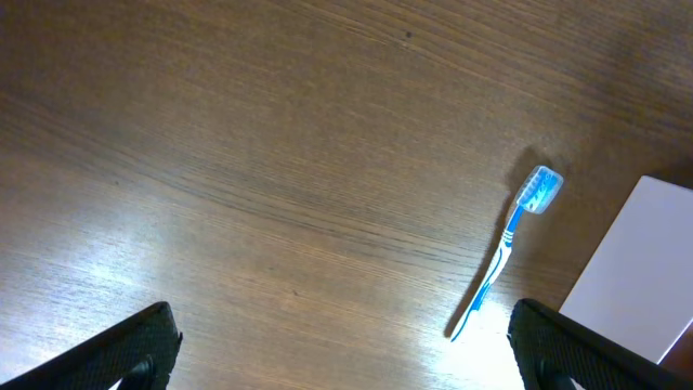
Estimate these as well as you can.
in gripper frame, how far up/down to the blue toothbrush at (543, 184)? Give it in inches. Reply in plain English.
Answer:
For the arm to point straight at the blue toothbrush at (543, 184), its up/down shift in gripper coordinates is 1.6 in down.
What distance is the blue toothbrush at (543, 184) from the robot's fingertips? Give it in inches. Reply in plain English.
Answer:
The fingertips are 9.5 in from the blue toothbrush at (543, 184).
